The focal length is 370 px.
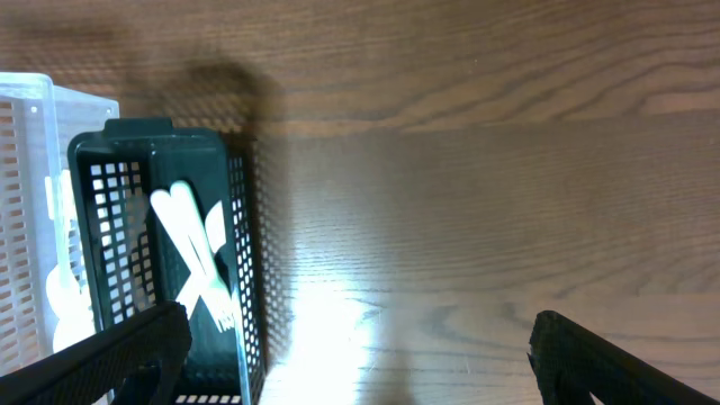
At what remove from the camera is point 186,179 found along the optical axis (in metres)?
0.37

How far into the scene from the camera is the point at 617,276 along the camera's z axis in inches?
14.37

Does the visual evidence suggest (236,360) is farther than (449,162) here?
Yes

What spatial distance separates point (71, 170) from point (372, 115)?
0.848 ft

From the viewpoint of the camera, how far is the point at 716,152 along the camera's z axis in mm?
341

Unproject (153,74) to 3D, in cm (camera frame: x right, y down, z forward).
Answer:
(-20.2, -12.5, 36.0)

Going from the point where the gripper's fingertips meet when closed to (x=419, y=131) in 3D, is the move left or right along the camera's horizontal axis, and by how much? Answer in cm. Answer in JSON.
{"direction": "right", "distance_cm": 6.1}

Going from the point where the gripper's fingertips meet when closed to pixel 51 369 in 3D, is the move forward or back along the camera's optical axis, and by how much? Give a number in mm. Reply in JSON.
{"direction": "back", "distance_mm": 34}

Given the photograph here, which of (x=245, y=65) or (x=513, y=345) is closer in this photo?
(x=245, y=65)

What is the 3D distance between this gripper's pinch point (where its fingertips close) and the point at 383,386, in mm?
350

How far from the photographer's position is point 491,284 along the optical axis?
37.4 centimetres

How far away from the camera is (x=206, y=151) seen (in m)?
0.36

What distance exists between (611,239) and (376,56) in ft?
0.96

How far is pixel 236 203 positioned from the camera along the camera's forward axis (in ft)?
1.07

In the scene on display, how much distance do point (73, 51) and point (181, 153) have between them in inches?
5.80

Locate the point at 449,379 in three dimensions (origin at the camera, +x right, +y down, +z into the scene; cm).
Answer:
(10.1, 19.4, 39.4)

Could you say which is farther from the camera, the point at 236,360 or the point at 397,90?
the point at 236,360

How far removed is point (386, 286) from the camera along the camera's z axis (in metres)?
0.38

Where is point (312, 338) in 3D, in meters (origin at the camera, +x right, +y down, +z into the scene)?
(-0.048, 0.149, 0.396)

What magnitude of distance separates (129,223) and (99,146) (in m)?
0.08

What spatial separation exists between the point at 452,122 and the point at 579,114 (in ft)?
0.39

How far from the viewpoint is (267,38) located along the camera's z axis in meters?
0.35

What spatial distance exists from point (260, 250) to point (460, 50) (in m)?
0.28

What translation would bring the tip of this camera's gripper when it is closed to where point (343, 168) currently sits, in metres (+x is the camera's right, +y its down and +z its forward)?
(-0.013, -0.067, 0.269)

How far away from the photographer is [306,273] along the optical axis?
38.4cm
